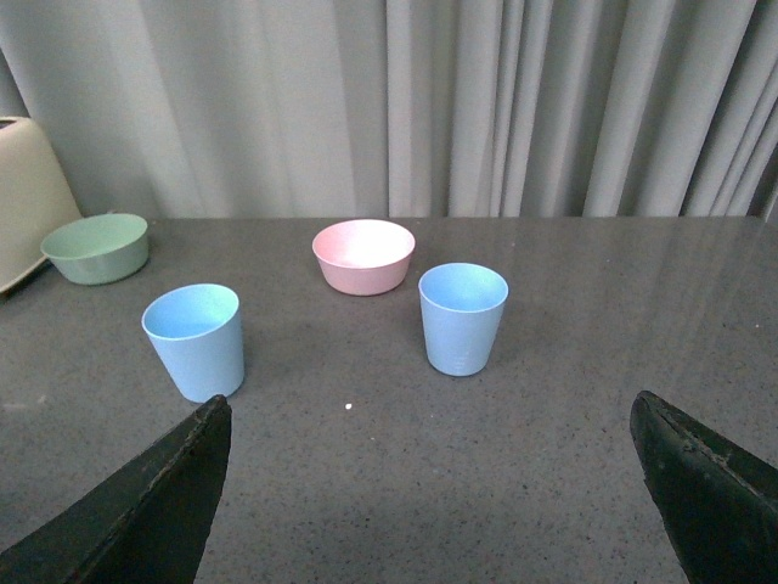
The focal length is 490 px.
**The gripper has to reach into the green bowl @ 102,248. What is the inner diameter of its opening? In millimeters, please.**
116

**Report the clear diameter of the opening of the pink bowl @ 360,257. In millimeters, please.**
112

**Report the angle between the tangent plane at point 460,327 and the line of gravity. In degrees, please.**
10

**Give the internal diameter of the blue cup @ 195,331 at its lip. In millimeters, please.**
70

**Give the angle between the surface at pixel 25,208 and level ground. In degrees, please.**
89

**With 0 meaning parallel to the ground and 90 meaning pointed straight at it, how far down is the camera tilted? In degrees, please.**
33

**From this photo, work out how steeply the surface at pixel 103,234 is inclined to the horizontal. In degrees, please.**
41

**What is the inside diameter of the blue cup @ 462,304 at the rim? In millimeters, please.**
71

